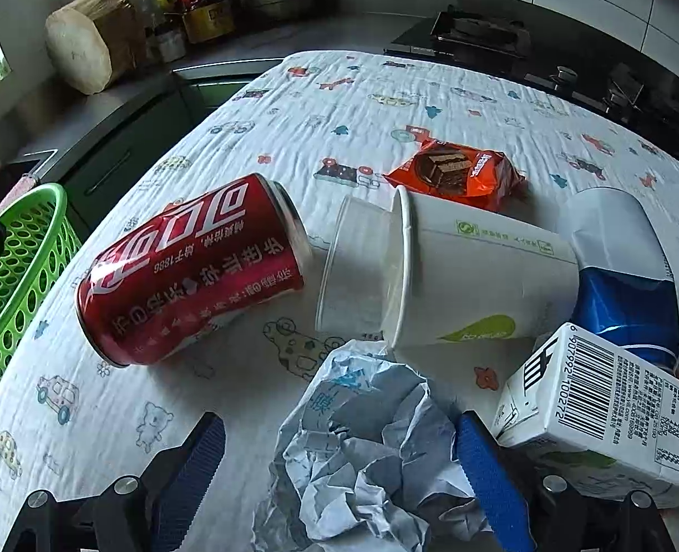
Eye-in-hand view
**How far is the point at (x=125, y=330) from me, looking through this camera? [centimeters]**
12.8

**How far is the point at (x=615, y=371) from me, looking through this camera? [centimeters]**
8.3

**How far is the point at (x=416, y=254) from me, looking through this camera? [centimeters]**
11.8

